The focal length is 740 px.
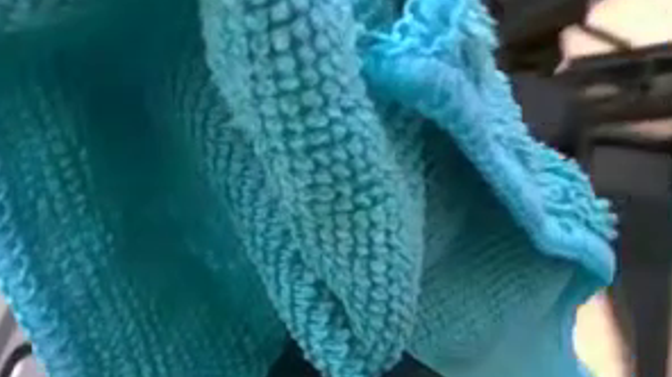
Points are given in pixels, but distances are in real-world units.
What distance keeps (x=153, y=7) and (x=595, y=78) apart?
607mm

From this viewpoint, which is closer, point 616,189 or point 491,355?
point 491,355

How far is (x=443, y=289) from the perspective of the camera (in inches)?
4.41

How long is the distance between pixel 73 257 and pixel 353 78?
43 millimetres

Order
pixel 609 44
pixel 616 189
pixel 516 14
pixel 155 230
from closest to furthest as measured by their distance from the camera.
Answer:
pixel 155 230 < pixel 616 189 < pixel 516 14 < pixel 609 44

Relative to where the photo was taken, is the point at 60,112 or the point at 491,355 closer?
the point at 60,112

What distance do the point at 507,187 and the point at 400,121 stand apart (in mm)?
20

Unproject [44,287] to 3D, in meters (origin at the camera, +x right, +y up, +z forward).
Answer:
(-0.038, -0.013, 0.092)

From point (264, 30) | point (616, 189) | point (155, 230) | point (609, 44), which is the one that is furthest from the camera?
point (609, 44)

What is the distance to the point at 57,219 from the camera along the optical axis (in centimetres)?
9.2

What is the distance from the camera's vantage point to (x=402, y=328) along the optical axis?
0.093 metres

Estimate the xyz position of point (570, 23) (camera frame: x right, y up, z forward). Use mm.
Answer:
(178, 124, 591)

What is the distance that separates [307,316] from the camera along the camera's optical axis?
91mm

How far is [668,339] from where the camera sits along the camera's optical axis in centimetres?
19.7

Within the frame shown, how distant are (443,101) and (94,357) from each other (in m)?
0.057

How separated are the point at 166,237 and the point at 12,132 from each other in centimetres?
2.5

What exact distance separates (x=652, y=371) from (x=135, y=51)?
163mm

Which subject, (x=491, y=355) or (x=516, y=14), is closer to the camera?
(x=491, y=355)

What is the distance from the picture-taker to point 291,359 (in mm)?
92

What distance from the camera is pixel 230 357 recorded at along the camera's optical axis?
10.4cm

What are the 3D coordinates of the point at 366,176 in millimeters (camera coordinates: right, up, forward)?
(3, 1, 87)

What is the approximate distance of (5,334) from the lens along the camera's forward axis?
2144mm

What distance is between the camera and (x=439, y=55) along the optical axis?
0.300ft
